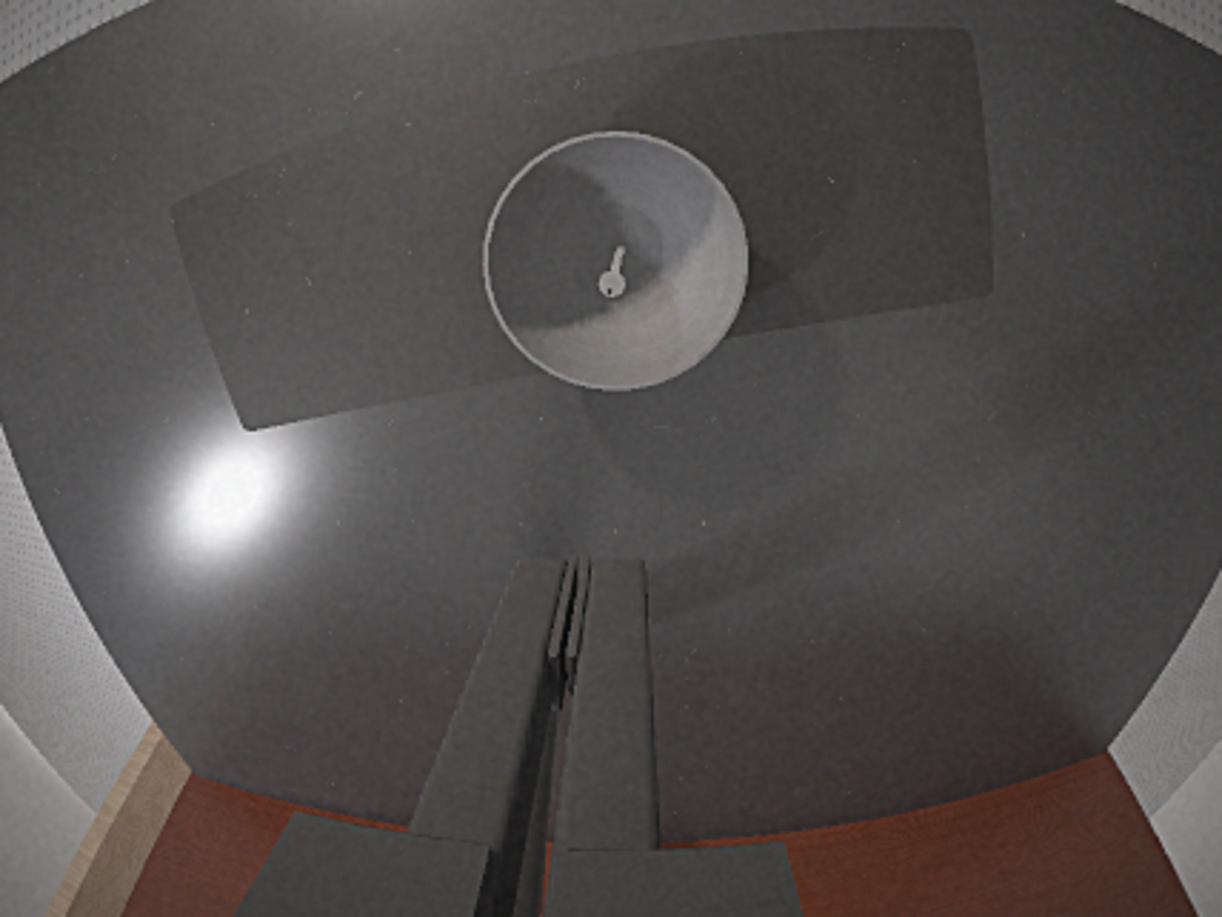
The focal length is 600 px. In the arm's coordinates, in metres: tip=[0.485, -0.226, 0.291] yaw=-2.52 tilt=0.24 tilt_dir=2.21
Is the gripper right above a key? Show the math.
Key: at (612, 275)
Spot straight below the gripper: (612, 259)
Error right in the picture ≈ 0.000 m
Error up in the picture ≈ -0.012 m
Picture right, in the arm's axes = (cos(yaw), sin(yaw)) = (cos(-2.52), sin(-2.52)) = (-0.813, -0.582)
Picture up, in the arm's axes = (-sin(yaw), cos(yaw)) = (0.582, -0.813)
Move = error right × picture right + error up × picture up = 0.000 × (-0.813, -0.582) + (-0.012) × (0.582, -0.813) = (-0.007, 0.010) m
New position = tip + move = (0.485, -0.226) + (-0.007, 0.010) = (0.478, -0.216) m
Length of the move = √((-0.007)² + 0.010²) = 0.012 m
Lined up (within 0.02 m)? 0.012 < 0.02, so yes
